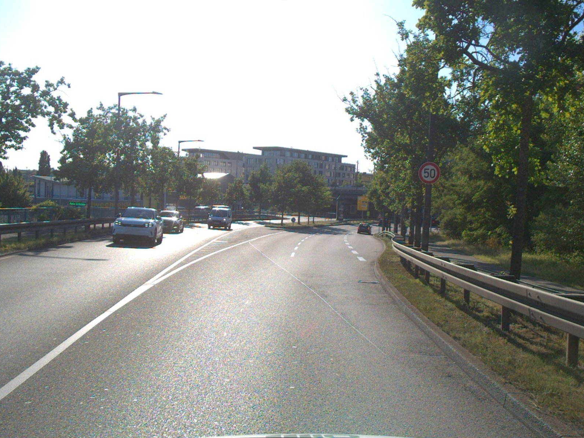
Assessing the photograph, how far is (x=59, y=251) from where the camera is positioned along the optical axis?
20.2 m

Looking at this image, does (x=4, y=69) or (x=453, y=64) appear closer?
(x=453, y=64)

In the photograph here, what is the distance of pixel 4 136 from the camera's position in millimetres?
19705

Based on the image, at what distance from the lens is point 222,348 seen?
685 centimetres

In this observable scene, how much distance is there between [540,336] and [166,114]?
132 feet

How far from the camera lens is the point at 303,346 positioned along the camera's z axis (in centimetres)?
719

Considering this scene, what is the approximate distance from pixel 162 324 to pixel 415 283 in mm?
7228

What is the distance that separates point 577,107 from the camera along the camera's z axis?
9702mm

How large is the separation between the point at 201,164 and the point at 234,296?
61488mm

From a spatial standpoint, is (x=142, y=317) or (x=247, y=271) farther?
(x=247, y=271)

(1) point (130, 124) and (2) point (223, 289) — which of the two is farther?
(1) point (130, 124)

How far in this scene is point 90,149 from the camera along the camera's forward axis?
32490 mm

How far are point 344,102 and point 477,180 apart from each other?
832 inches

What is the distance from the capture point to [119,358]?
617cm

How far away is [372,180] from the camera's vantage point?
2681 inches

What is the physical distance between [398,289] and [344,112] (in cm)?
1138

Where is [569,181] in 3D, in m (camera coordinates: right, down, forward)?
(8.40, -1.07, 18.01)

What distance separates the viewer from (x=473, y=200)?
123 ft

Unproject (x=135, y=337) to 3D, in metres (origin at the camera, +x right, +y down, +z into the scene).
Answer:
(-1.93, 1.39, 7.25)

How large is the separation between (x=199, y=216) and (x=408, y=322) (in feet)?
216

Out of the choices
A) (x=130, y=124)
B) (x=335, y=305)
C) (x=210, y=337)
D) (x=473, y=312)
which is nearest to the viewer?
(x=210, y=337)

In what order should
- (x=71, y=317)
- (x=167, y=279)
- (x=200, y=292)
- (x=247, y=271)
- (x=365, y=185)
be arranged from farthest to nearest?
(x=365, y=185), (x=247, y=271), (x=167, y=279), (x=200, y=292), (x=71, y=317)

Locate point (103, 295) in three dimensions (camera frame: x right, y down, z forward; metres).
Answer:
(-3.42, 1.31, 10.60)
